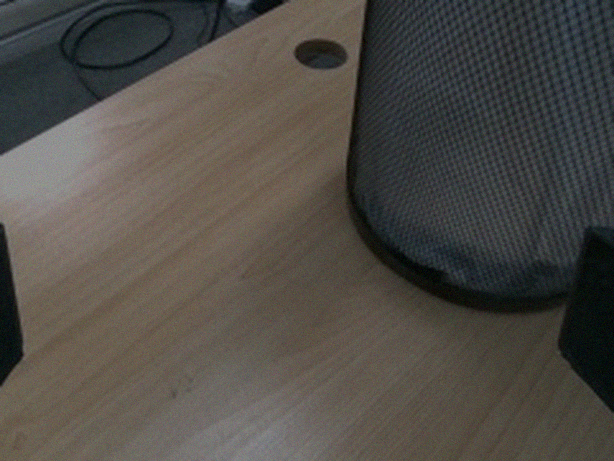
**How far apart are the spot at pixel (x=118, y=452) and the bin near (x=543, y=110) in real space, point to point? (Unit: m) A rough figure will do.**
0.26m

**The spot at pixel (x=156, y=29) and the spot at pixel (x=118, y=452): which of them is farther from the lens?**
the spot at pixel (x=156, y=29)

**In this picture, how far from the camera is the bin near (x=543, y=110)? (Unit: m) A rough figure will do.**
0.25m

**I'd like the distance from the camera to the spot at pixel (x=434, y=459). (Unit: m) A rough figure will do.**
0.29m

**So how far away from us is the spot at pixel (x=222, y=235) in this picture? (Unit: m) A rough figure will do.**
0.37m

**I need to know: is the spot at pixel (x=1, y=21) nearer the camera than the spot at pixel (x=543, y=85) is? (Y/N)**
N

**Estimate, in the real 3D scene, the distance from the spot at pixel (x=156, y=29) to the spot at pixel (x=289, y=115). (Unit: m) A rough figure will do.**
1.37m

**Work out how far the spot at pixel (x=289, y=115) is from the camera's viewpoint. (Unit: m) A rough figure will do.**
0.46m

